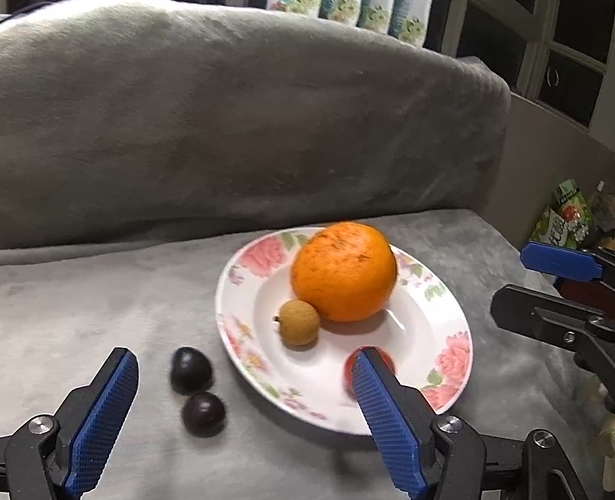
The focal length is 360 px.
The spot at pixel <308, 394> is farther from the camera than the spot at pixel <222, 476> by 3.6 cm.
Of the two, the spot at pixel <291, 491> and the spot at pixel <104, 109>, the farther is the spot at pixel <104, 109>.
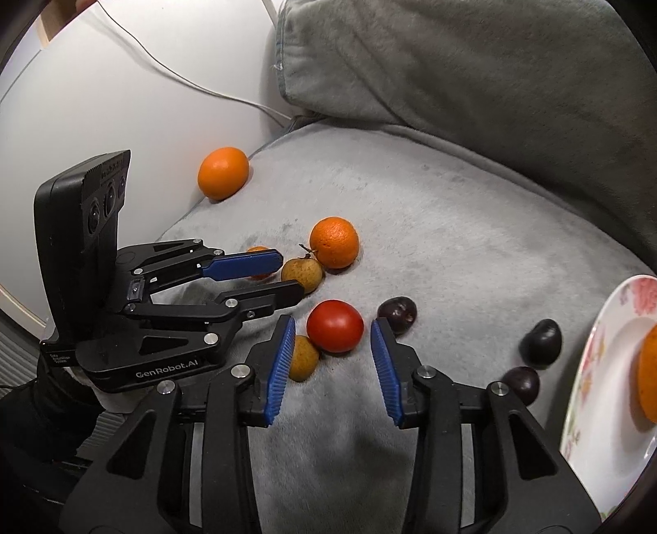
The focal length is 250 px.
Of the two, the spot at pixel <270, 370> and the spot at pixel <400, 142>, the farther is the spot at pixel <400, 142>.
